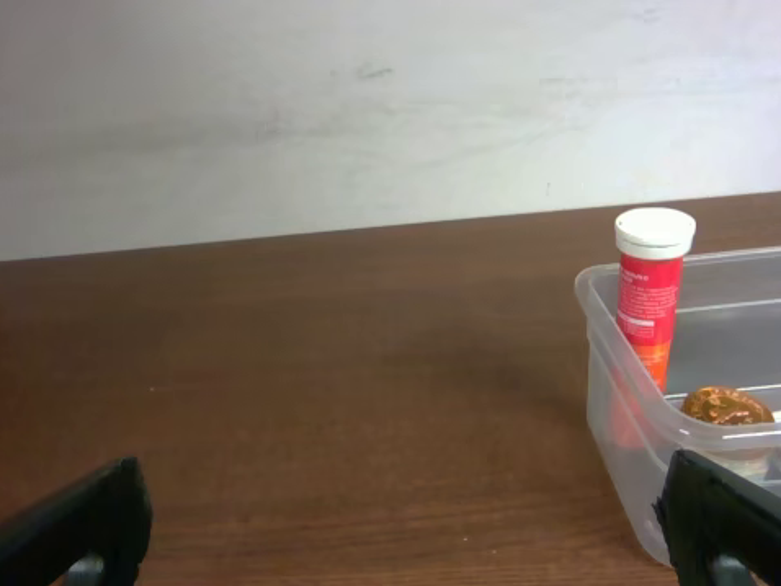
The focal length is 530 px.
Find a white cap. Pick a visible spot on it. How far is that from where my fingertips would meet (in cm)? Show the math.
Where the fingertips would meet: pixel (404, 482), depth ≈ 9.5 cm
White cap: pixel (654, 229), depth ≈ 24.2 cm
Ahead = object depth − fingertip depth = 24.2 − 9.5 = 14.7 cm
Right of the fingertips ≈ 11.3 cm
Down from the fingertips ≈ -6.4 cm
Distance = √(ahead² + right² + down²) = √(14.7² + 11.3² + (-6.4)²) = 19.6 cm
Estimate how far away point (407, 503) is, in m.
0.290
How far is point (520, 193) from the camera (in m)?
0.611
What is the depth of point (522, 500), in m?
0.286
